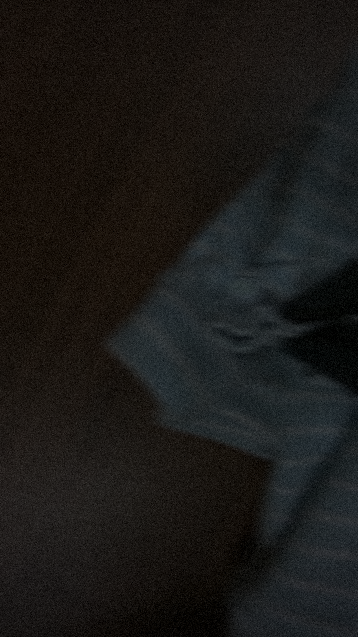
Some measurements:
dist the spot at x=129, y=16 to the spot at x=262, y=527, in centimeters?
Approximately 21.6 centimeters

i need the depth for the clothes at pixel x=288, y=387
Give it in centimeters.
Approximately 12.4 centimeters

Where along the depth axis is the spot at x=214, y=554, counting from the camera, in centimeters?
Approximately 12.4 centimeters

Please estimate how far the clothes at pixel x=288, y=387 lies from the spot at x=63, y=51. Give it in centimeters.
Approximately 16.9 centimeters

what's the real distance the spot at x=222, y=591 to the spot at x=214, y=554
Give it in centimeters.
Approximately 1.4 centimeters

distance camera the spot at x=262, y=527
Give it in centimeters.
Approximately 12.1 centimeters

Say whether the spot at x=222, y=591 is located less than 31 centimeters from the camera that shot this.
Yes

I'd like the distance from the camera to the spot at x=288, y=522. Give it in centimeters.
Approximately 11.8 centimeters

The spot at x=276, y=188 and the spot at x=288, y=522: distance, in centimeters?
Approximately 12.9 centimeters

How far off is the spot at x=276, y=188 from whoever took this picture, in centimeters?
Approximately 13.1 centimeters

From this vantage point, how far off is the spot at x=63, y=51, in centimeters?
Approximately 13.7 centimeters

